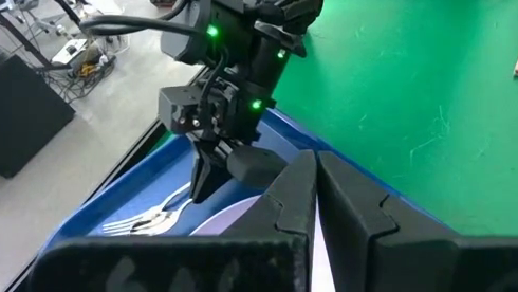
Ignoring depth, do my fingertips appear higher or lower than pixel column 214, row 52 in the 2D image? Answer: lower
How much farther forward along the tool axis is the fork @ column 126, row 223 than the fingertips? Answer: about 27.0 centimeters
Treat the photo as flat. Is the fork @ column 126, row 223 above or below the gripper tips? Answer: below
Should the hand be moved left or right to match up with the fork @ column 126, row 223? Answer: left
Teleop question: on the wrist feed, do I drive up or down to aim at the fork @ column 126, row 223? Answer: down
